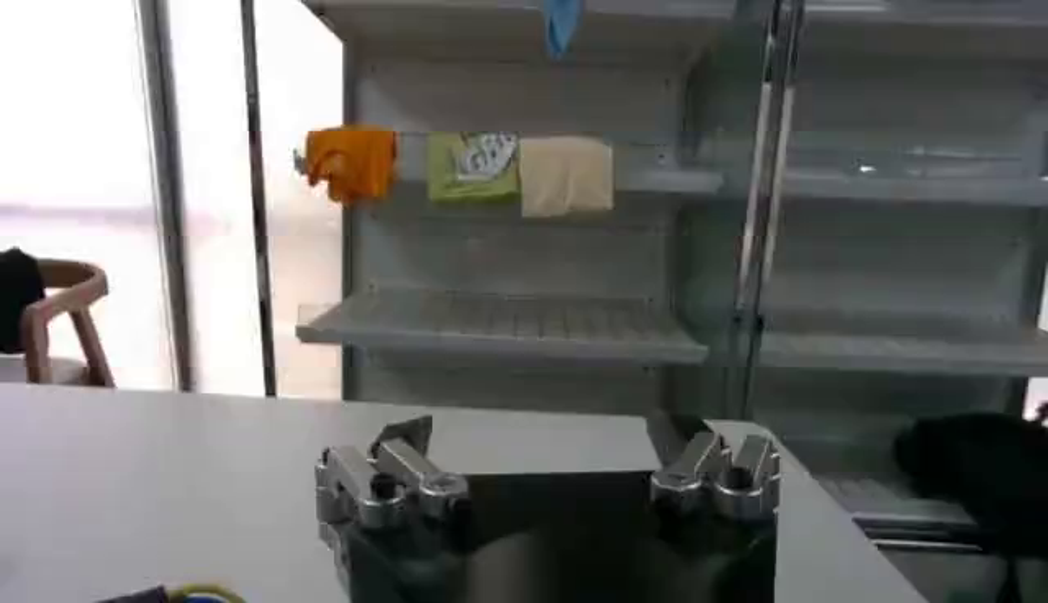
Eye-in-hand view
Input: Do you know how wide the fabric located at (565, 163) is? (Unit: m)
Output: 0.187 meters
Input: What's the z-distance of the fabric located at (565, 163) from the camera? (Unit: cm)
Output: 110.4 centimeters
